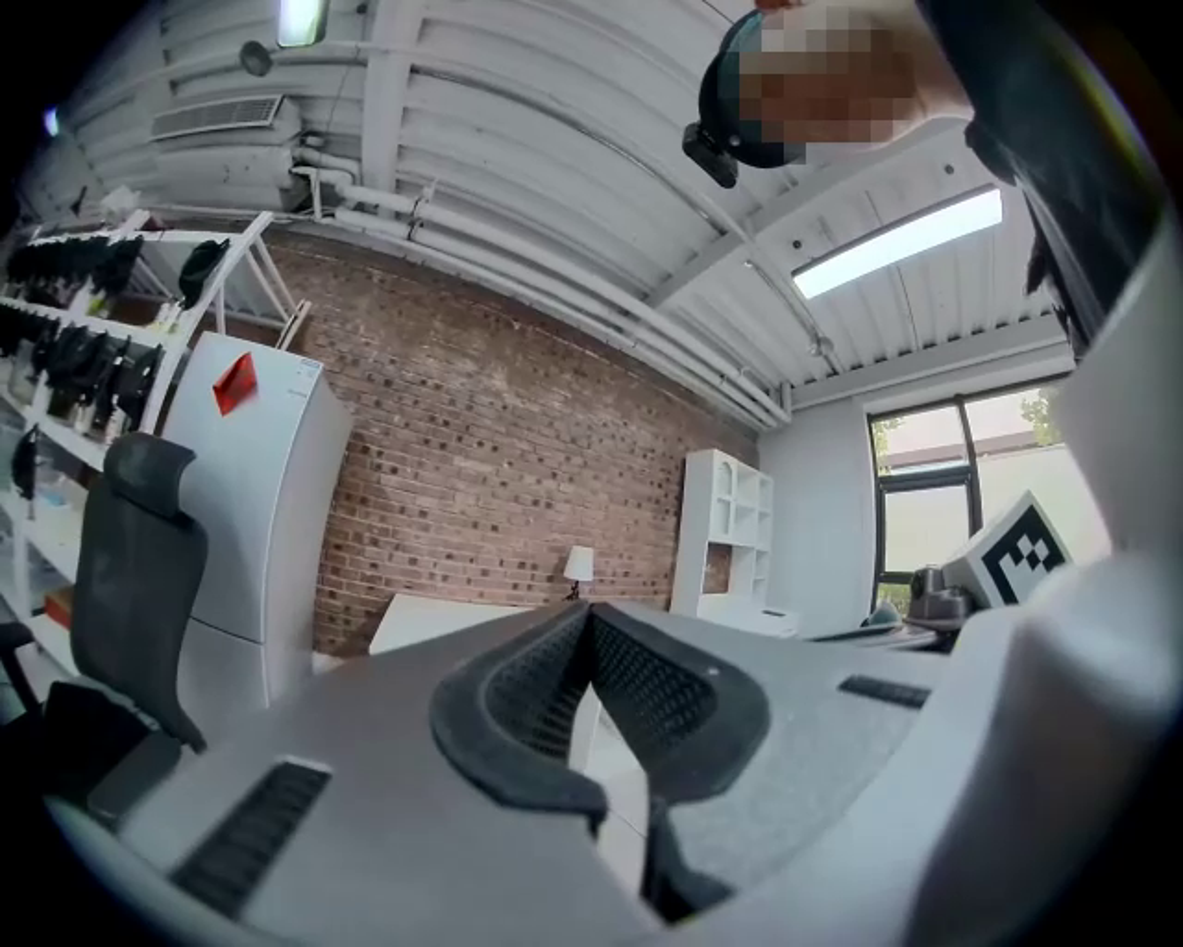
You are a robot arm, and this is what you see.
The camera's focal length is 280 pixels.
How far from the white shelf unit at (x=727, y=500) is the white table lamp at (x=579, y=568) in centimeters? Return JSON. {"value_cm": 122}
